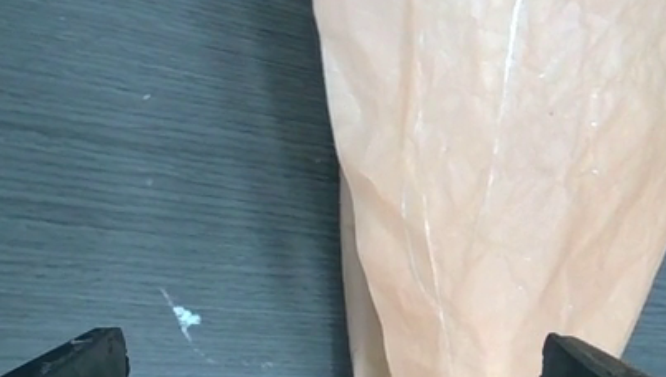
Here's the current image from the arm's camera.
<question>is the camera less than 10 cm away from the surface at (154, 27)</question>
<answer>No.</answer>
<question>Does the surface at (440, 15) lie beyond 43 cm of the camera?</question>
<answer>No.</answer>
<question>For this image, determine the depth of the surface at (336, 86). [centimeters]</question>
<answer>Roughly 22 cm.</answer>
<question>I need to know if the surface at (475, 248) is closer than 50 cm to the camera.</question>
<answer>Yes.</answer>
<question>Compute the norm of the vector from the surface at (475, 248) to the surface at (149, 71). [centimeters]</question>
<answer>Roughly 13 cm.</answer>
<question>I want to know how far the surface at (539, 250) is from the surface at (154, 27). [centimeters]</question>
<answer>Roughly 16 cm.</answer>
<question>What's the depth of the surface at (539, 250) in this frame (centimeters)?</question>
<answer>Roughly 27 cm.</answer>
